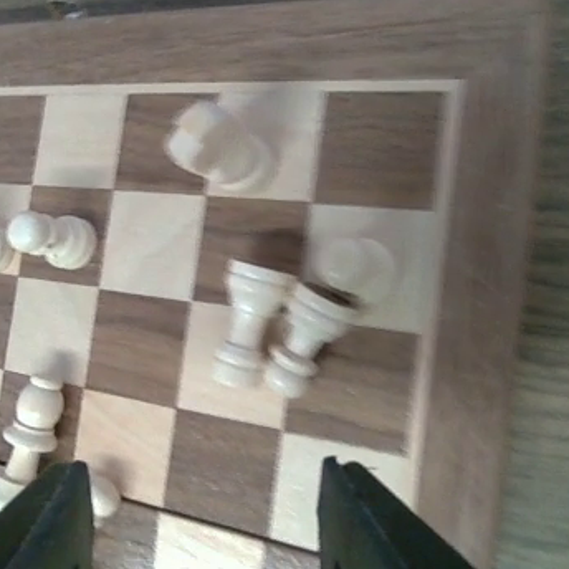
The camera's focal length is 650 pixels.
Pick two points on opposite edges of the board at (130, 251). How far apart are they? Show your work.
Physical size ≈ 13.8 cm
Endpoints: (108, 475), (155, 13)
Apparent size = sqrt((155 - 108)^2 + (475 - 13)^2) = 464 px
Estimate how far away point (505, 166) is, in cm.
15.1
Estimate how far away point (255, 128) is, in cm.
17.9
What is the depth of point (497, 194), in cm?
15.2
